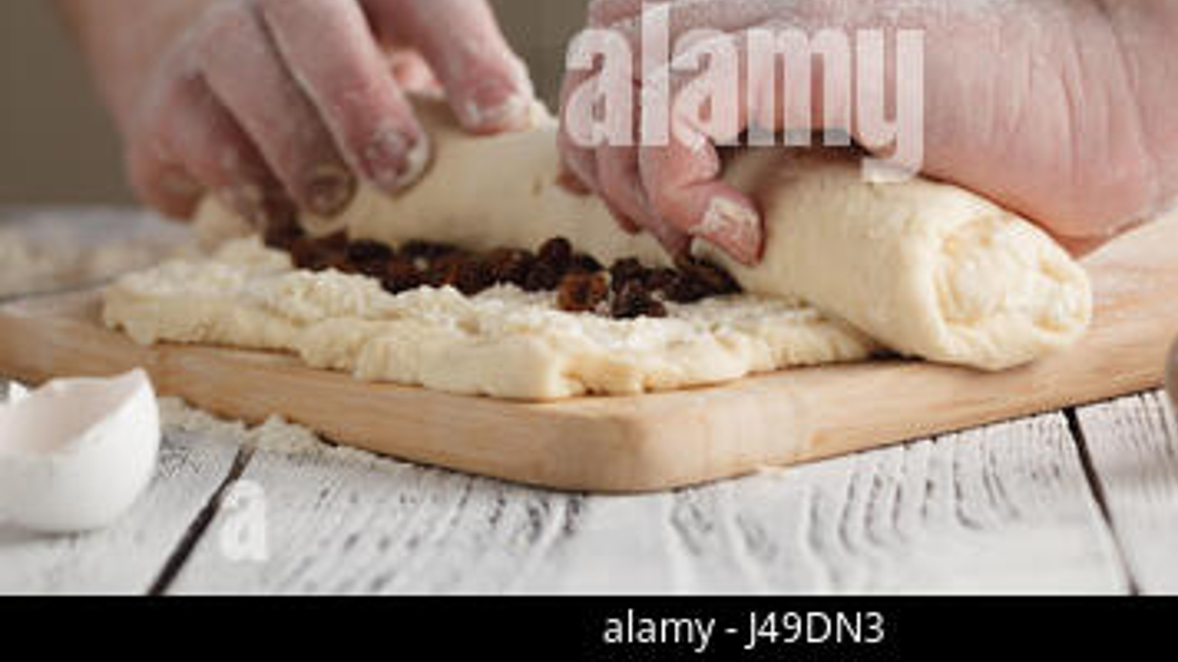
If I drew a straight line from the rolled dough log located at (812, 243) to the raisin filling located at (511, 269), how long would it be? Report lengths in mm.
90

